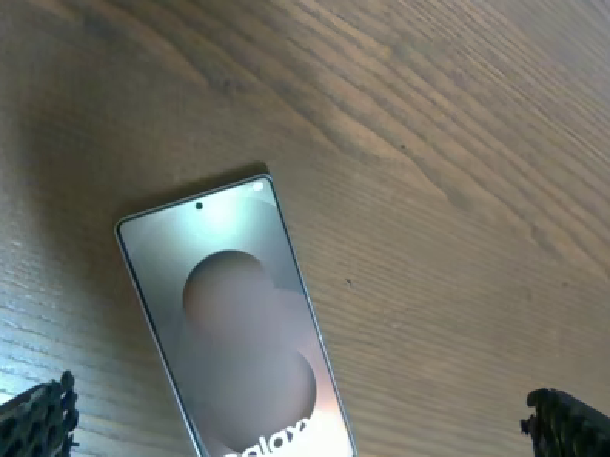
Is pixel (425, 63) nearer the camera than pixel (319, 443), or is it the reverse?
pixel (319, 443)
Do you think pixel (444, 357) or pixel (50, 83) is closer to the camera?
pixel (50, 83)
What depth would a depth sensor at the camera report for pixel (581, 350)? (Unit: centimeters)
37.4 centimetres
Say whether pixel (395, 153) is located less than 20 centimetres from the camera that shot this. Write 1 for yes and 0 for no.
0
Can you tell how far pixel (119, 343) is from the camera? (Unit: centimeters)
22.5 centimetres
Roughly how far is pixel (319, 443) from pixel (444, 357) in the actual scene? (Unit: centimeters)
10.1 centimetres
